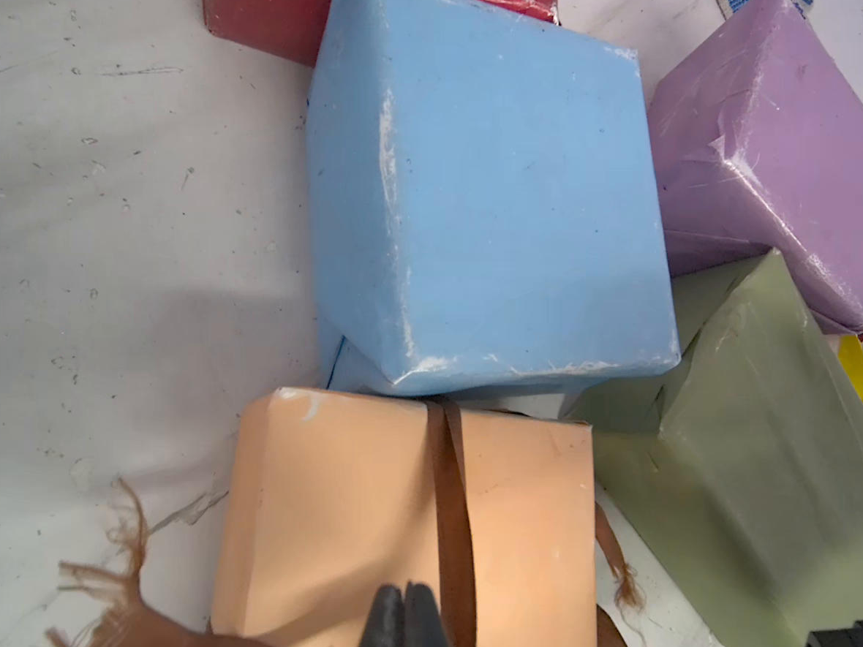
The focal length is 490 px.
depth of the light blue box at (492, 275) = 16.6 cm
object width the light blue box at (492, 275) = 14.0 cm
